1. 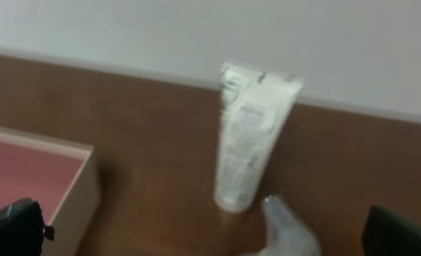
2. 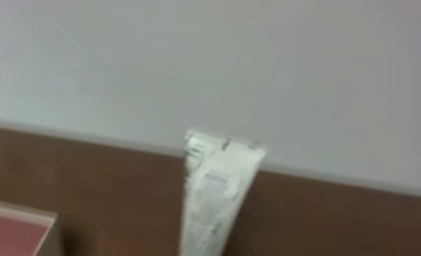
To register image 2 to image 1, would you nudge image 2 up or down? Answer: up
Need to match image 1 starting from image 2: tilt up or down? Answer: down
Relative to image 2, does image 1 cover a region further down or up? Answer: down
